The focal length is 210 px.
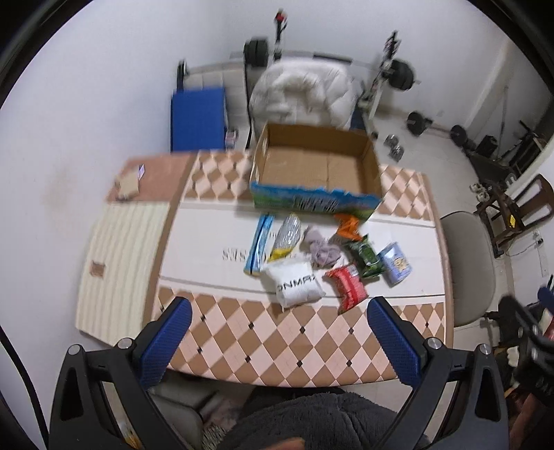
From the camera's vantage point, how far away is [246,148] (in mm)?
1103

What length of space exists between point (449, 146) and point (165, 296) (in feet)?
9.940

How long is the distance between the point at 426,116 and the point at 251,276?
8.987 ft

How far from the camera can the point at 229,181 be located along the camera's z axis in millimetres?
650

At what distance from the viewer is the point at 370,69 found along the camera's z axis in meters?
1.481

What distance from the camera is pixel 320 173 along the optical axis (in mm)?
657

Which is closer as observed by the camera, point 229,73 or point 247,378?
point 247,378

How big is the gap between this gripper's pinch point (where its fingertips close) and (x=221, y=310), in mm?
428

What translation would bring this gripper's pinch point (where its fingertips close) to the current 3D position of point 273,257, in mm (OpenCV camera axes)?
(-13, 24, 421)

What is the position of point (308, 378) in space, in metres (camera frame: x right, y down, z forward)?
(0.074, 0.356, 0.438)

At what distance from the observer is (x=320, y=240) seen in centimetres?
56.5

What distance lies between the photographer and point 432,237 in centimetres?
58.9

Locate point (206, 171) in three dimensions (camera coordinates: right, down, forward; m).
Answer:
(-0.244, -0.212, 0.665)

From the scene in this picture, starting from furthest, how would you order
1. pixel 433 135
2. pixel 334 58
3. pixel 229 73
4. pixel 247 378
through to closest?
pixel 433 135 > pixel 334 58 > pixel 229 73 > pixel 247 378

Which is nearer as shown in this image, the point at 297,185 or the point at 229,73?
the point at 297,185

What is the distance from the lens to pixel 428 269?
0.547m

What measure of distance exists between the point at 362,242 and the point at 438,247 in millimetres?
322

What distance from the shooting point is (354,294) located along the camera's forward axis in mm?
488

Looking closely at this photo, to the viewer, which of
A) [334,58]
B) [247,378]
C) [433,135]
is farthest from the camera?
[433,135]

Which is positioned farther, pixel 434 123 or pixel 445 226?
pixel 434 123

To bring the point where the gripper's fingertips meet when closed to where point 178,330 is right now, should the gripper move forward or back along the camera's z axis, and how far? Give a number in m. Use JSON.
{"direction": "back", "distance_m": 0.035}

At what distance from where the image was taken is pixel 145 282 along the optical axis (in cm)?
51.8

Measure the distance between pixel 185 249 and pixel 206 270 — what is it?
89mm

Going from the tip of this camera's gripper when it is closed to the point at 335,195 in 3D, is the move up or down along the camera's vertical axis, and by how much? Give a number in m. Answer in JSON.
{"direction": "up", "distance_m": 0.131}

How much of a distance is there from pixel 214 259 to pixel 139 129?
2.348 feet

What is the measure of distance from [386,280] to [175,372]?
1.153 meters

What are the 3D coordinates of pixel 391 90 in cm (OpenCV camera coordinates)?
(122.2, -157.0, 167.7)
